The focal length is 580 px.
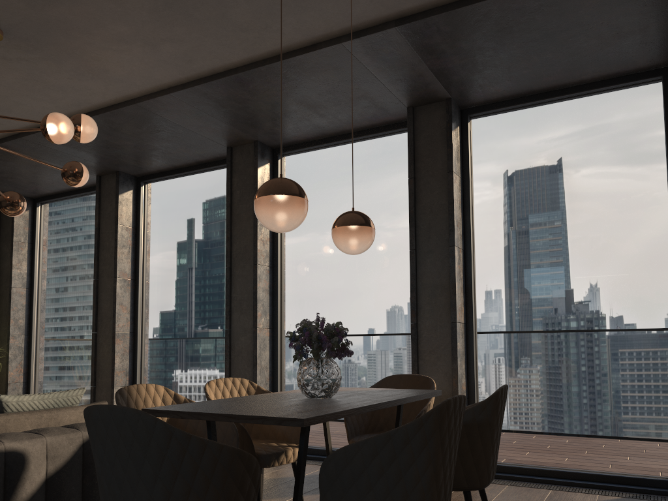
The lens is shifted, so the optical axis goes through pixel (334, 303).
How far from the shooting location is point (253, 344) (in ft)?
17.7

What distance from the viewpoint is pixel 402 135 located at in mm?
5135

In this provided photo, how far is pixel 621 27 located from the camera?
3.62 m

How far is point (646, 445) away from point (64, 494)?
375 centimetres

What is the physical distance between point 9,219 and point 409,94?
562 cm

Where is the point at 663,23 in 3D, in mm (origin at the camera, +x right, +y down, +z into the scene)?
(2048, -1739, 3585)

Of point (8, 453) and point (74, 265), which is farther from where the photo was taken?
point (74, 265)

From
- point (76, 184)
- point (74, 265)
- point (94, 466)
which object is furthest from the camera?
point (74, 265)

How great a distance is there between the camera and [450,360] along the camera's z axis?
4512 millimetres

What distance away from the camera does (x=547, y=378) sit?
4.41m

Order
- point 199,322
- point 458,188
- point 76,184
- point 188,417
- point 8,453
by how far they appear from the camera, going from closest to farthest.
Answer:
1. point 188,417
2. point 8,453
3. point 76,184
4. point 458,188
5. point 199,322

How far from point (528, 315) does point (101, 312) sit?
15.1 feet

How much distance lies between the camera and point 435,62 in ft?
13.3

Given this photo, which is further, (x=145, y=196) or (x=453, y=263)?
(x=145, y=196)

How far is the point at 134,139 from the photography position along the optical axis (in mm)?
5507

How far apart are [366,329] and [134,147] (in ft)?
9.64

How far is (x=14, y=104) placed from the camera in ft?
15.8

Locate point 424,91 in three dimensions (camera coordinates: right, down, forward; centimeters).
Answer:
(71, -166, 450)

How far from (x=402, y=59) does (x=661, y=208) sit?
213 centimetres

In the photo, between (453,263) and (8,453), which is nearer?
(8,453)

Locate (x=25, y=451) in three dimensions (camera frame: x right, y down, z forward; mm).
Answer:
(-1483, 713, 2767)

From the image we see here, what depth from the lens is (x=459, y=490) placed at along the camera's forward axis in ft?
8.20

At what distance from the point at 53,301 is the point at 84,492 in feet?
16.2
